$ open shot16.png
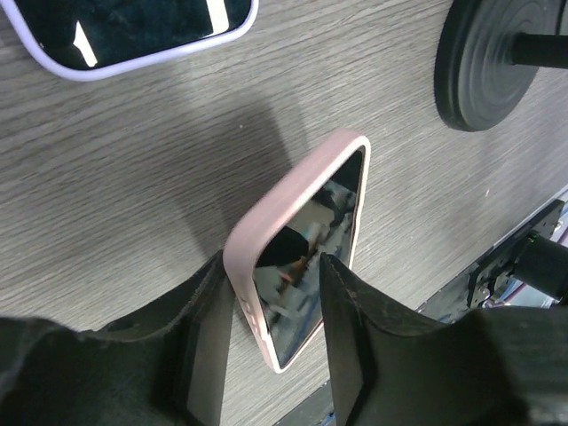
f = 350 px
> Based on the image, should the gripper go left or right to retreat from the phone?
right
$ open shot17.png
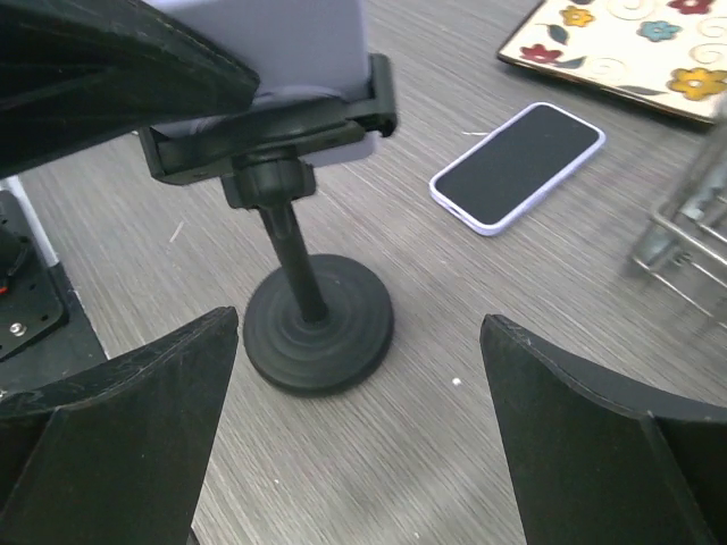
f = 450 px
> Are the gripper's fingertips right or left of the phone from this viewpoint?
left
